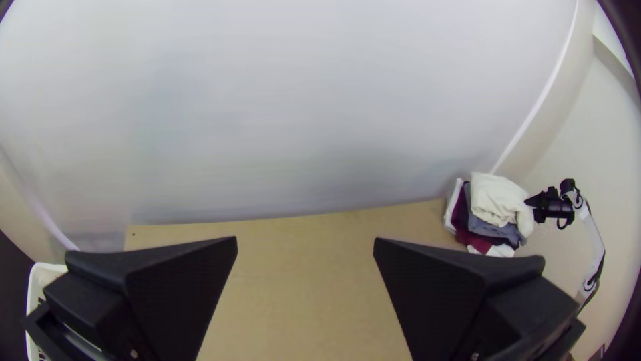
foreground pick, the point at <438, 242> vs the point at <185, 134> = The point at <185, 134>
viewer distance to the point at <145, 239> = 44.8 centimetres
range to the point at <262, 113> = 39.9 centimetres
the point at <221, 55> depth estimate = 29.7 centimetres
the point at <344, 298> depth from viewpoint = 45.4 centimetres
